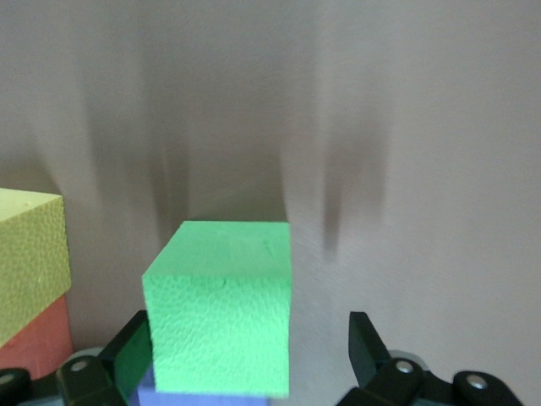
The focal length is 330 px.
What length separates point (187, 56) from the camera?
162 millimetres

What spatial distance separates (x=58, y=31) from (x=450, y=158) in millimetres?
209

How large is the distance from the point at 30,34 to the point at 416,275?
24.2 centimetres

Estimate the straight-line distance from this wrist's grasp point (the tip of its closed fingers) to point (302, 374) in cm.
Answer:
7.8

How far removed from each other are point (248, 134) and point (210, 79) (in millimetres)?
32

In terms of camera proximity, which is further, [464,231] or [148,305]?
[464,231]

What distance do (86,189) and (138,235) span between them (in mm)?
39

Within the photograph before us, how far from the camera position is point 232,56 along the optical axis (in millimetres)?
161

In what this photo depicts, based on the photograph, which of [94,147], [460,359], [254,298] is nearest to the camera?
[254,298]

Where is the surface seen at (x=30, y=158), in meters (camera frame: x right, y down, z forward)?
(-0.135, -0.027, 0.181)

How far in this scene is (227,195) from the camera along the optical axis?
182 mm

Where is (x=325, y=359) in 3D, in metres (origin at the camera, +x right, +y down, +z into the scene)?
(0.034, 0.100, 0.213)

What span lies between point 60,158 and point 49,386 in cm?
12.4

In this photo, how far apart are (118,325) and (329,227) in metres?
0.150

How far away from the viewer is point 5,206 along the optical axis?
0.532 ft

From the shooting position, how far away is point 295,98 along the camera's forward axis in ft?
0.543

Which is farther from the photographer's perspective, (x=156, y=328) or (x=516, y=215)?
(x=516, y=215)

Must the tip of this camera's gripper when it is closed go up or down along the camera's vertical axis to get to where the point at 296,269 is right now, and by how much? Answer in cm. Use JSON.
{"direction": "up", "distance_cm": 2.5}

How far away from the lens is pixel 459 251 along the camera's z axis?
0.613 feet

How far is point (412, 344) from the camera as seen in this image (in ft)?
0.679

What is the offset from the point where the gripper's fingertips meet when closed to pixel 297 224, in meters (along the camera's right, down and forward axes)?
(0.024, -0.052, 0.021)

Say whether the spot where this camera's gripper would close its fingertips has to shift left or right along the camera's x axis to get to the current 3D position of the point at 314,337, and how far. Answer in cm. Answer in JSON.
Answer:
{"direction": "right", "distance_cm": 3.7}

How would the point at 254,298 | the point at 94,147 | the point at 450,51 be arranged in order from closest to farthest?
the point at 254,298 → the point at 450,51 → the point at 94,147

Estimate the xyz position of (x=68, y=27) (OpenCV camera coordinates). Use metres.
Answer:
(-0.101, -0.088, 0.160)

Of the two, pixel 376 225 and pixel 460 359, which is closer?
pixel 376 225

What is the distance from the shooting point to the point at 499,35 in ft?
0.503

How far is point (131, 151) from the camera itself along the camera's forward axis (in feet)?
0.581
